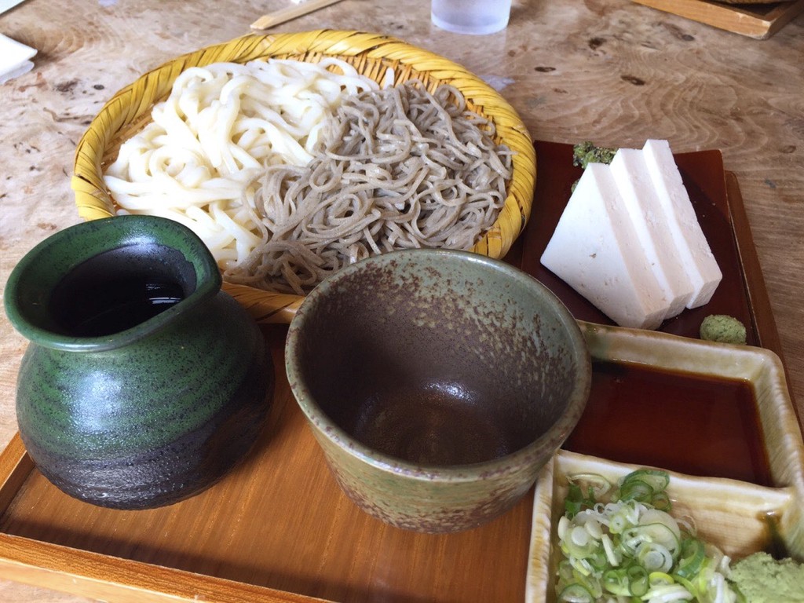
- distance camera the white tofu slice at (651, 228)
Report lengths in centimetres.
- approximately 38.9 centimetres
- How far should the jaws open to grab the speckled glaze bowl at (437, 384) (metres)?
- approximately 0.110 metres
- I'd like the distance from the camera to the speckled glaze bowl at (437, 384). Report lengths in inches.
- approximately 13.4 inches
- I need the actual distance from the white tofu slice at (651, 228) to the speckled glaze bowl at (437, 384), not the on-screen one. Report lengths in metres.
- approximately 0.128 metres
